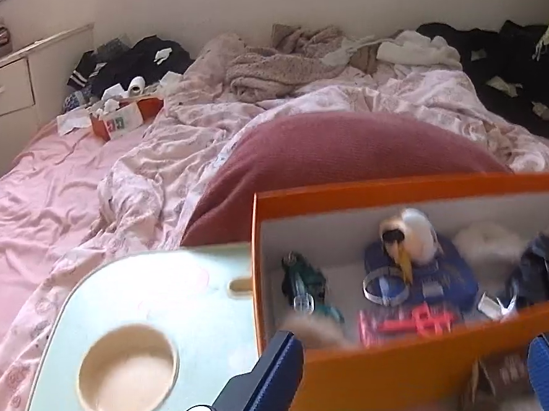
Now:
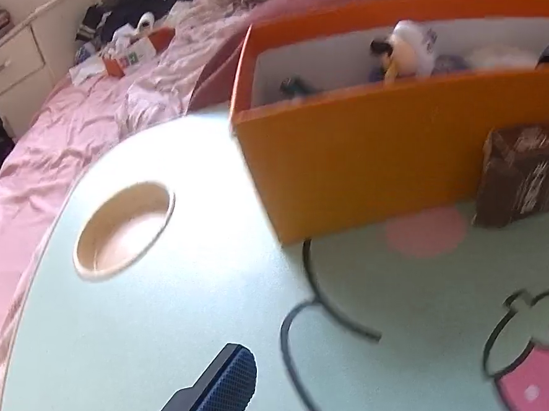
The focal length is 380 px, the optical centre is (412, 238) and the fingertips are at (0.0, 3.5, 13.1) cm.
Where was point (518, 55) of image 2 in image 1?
[503, 239]
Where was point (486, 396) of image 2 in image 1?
out of view
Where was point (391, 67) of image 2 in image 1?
[401, 257]
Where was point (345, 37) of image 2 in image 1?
[348, 214]
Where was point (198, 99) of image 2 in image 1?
[194, 234]
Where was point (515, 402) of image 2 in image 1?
out of view
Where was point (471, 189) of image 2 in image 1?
[455, 390]
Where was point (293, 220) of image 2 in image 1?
out of view
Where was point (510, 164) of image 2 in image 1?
[493, 395]
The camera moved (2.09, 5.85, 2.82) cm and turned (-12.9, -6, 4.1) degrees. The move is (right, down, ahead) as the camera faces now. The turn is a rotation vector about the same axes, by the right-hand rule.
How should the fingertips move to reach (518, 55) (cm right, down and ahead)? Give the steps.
Match in image 1: (503, 239)
Lens distortion: too large to triangulate
Estimated depth ≈ 23.0 cm
Right of the camera ≈ 7.2 cm
Down from the camera ≈ -12.5 cm
Offset = (right, down, depth) − fingertips = (7.2, -12.5, 23.0) − (0.0, 3.5, 13.1) = (7.2, -16.0, 9.9) cm
Is that point where the fingertips would close? no
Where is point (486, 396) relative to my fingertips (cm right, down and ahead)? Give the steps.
Match in image 1: out of view, so can't triangulate
Estimated depth ≈ 11.9 cm
Right of the camera ≈ 2.5 cm
Down from the camera ≈ 5.3 cm
Offset = (right, down, depth) − fingertips = (2.5, 5.3, 11.9) − (0.0, 3.5, 13.1) = (2.5, 1.8, -1.2) cm
Is that point where the fingertips would close? maybe
